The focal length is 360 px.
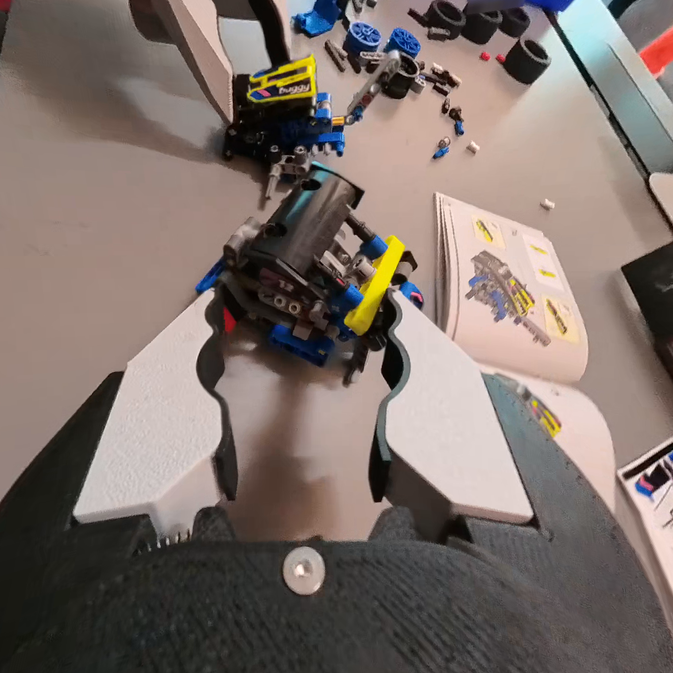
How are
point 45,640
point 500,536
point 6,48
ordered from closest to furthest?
1. point 45,640
2. point 500,536
3. point 6,48

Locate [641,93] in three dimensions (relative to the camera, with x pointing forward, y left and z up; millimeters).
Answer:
(515, -410, 333)

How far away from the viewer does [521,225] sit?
1.016ft

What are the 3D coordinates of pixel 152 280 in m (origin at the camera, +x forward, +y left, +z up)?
(0.177, 0.098, 0.030)

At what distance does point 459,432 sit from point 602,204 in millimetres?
402

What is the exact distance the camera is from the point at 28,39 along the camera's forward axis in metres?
0.195

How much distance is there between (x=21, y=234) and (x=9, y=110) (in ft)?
0.271

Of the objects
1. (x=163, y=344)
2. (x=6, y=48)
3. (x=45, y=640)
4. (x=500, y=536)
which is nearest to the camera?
(x=45, y=640)

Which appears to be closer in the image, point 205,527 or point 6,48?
point 205,527

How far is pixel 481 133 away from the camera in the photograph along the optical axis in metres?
0.340

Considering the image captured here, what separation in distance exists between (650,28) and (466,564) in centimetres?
309.7

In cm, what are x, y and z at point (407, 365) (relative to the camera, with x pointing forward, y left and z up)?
(9.5, -1.7, -0.7)

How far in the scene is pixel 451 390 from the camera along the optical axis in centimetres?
8.8

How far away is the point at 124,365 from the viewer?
0.159m

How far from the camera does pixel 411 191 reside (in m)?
0.276

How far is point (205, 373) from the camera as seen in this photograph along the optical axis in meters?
0.092

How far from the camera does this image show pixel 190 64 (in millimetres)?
173

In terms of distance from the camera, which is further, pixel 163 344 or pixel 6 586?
pixel 163 344

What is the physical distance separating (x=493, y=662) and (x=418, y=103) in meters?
0.374

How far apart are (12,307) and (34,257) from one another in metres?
0.027

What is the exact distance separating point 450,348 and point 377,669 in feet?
0.241

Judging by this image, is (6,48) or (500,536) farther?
(6,48)

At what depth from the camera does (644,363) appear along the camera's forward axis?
11.97 inches
